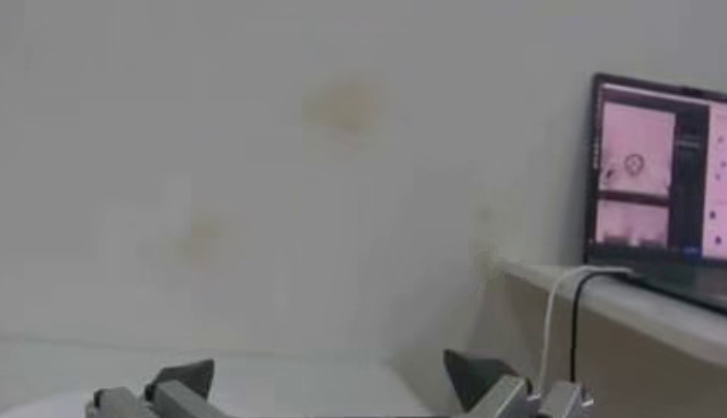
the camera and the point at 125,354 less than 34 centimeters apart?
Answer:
No.
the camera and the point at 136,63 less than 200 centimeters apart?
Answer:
Yes.
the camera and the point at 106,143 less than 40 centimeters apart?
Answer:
No.
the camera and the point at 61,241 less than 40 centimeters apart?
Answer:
No.
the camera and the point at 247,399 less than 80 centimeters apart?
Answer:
Yes.
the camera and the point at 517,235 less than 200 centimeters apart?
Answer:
Yes.
